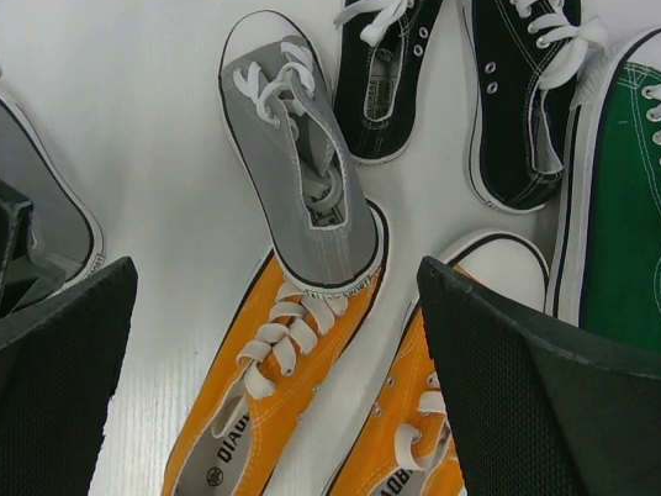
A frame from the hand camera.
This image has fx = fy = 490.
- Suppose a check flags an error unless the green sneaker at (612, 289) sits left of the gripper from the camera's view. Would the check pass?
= no
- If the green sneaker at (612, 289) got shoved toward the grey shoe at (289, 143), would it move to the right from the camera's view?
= no
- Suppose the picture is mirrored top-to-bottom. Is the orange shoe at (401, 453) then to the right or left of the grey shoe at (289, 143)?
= right
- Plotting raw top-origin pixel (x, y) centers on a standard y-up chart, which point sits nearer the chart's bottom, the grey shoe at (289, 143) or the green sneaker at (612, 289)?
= the grey shoe
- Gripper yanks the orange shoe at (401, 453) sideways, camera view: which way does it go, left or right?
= left
